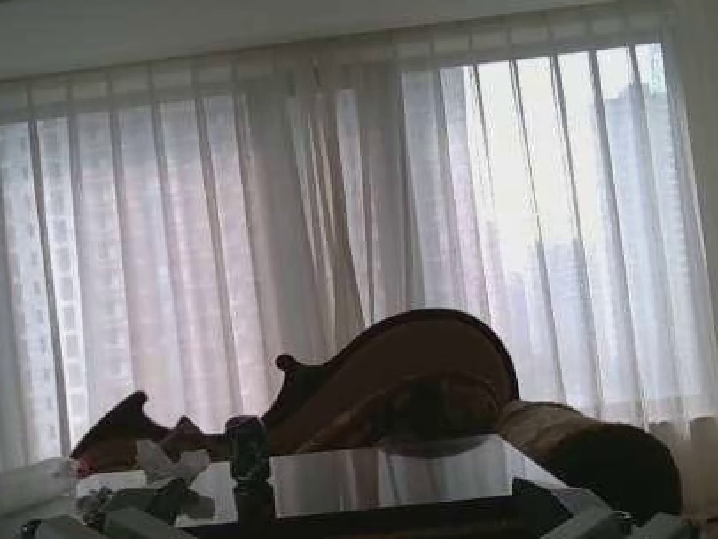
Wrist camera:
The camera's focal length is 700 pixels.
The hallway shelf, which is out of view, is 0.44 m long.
In this picture, how far from the camera is pixel (538,117) (centimeters)? Answer in a sentence.

The depth is 312 centimeters.

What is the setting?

It is a dim indoor room, seemingly in a high-rise building.

In the actual world, the can located at (249,447) is how far from pixel (268,6) (centimeters)? Tell me briefly.

About 202 centimeters.

What's the length of the vector from pixel (304,346) to pixel (194,77) (centimeters)? Tell me briefly.

Approximately 129 centimeters.

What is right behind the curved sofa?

Sheer curtains hanging over large windows are behind it.

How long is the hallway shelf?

0.44 m

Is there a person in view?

No, there is no person in view.

